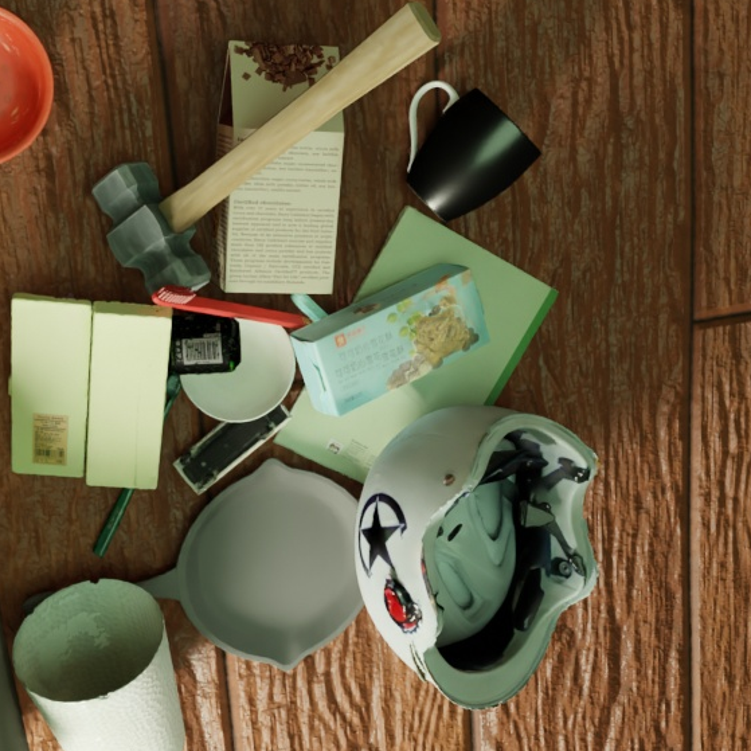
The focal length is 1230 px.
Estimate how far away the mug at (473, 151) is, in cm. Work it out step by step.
Edge pixels: (415, 93), (507, 188)
Physical size parallel to the image plane ≈ 11.7 cm
Size in pixels = √((507 - 415)² + (188 - 93)²) = 132 px
Distance from the camera = focal length × physical size / size in pixels = 1230 × 11.7 / 132 = 109.0 cm
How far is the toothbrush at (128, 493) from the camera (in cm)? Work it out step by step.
Edge pixels: (178, 376), (97, 557)
Physical size parallel to the image plane ≈ 18.0 cm
Size in pixels = √((178 - 97)² + (557 - 376)²) = 198 px
Distance from the camera = focal length × physical size / size in pixels = 1230 × 18.0 / 198 = 111.8 cm
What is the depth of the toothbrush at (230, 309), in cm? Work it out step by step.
Edge pixels: (153, 293), (302, 326)
Physical size parallel to the image plane ≈ 13.2 cm
Size in pixels = √((302 - 153)² + (326 - 293)²) = 153 px
Distance from the camera = focal length × physical size / size in pixels = 1230 × 13.2 / 153 = 106.1 cm
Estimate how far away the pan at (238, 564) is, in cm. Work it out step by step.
Edge pixels: (344, 488), (212, 643)
Physical size parallel to the image plane ≈ 19.2 cm
Size in pixels = √((344 - 212)² + (643 - 488)²) = 204 px
Distance from the camera = focal length × physical size / size in pixels = 1230 × 19.2 / 204 = 115.8 cm
